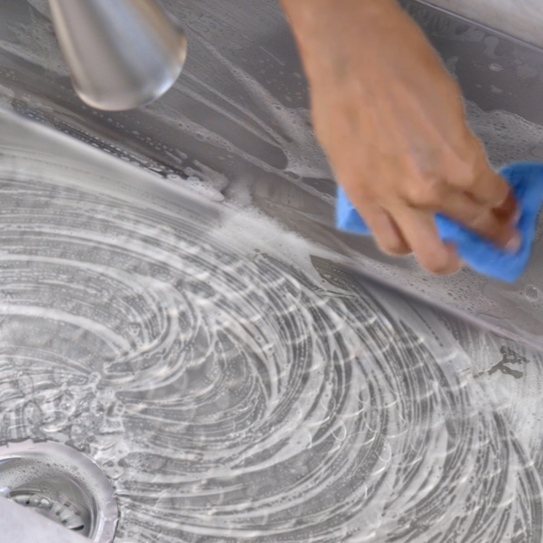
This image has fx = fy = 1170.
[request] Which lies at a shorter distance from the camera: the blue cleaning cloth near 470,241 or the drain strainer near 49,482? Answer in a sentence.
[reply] For the blue cleaning cloth near 470,241 versus the drain strainer near 49,482, closer to the camera is the blue cleaning cloth.
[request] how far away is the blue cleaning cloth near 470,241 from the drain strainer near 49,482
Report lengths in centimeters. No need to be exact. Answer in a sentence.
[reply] From the drain strainer near 49,482 to the blue cleaning cloth near 470,241 it is 34 cm.
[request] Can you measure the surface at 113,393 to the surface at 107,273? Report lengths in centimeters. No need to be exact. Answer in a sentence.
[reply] As the crow flies, the surface at 113,393 to the surface at 107,273 is 10 cm.
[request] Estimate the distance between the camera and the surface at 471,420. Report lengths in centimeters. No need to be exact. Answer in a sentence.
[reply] The picture puts the surface at 471,420 at a depth of 83 cm.
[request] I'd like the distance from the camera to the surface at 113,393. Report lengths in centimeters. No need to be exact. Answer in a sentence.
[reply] The camera depth at the surface at 113,393 is 84 cm.
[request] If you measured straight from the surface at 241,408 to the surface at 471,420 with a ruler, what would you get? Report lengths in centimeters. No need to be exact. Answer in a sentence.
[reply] The 3D distance between the surface at 241,408 and the surface at 471,420 comes to 16 cm.
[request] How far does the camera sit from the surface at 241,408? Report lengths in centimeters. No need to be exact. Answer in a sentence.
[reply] From where the picture was taken, the surface at 241,408 is about 84 cm away.
